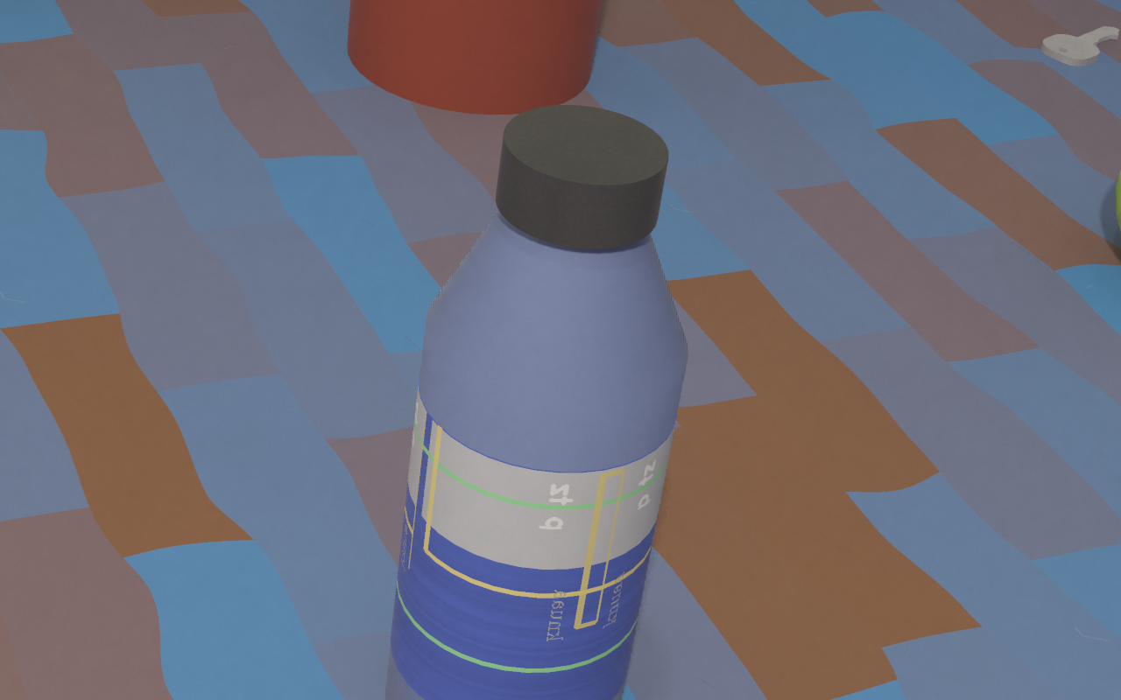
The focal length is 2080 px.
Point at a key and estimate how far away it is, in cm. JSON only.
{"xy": [1078, 46], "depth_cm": 77.5}
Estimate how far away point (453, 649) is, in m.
0.411
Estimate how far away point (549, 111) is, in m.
0.383
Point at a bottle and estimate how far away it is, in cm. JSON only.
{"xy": [542, 426], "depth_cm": 37.7}
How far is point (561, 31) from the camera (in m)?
0.669
